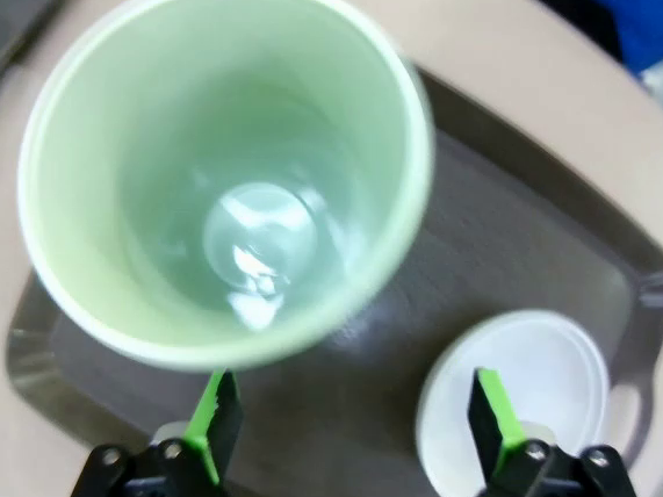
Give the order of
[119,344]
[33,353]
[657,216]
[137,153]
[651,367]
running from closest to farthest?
[119,344], [137,153], [33,353], [651,367], [657,216]

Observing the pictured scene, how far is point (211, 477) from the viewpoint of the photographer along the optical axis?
0.294 ft

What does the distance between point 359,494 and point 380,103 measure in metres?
0.229

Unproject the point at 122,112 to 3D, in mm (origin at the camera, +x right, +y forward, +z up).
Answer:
(-59, 105, 39)

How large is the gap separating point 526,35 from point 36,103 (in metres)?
0.365

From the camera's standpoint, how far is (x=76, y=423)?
0.199m

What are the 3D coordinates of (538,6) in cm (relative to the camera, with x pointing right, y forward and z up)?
(16.7, 27.9, 20.2)

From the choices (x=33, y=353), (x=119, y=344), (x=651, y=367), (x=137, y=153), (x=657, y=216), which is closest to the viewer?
(x=119, y=344)

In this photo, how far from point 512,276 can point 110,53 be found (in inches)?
9.58

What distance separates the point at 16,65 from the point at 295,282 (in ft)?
0.900

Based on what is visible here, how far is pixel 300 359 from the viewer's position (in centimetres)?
23.4

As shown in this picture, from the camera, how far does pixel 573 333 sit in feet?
0.663

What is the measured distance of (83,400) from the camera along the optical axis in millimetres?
215

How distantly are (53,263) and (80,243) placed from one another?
0.018 meters

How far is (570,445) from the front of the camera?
0.657 ft

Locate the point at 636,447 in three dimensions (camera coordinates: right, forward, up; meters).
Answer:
(0.213, 0.216, -0.138)

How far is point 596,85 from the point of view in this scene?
276mm

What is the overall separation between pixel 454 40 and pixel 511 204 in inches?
4.89

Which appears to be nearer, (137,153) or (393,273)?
(137,153)

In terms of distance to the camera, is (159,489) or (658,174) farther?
(658,174)

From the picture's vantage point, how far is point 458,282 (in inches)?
9.68

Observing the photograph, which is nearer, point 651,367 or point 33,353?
point 33,353

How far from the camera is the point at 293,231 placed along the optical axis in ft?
0.742
